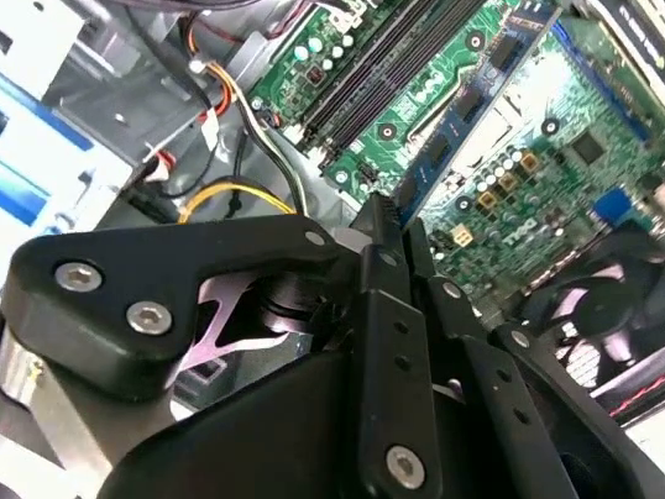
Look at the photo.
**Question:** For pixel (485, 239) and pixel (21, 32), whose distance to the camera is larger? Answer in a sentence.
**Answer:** Pixel (485, 239) is further.

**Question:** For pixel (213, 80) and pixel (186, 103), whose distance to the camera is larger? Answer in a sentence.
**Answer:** Pixel (213, 80) is further.

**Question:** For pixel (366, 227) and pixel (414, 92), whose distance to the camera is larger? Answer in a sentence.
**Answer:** Pixel (414, 92) is further.

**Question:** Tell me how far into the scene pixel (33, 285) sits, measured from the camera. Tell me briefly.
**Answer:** Somewhere near 7.1 centimetres.

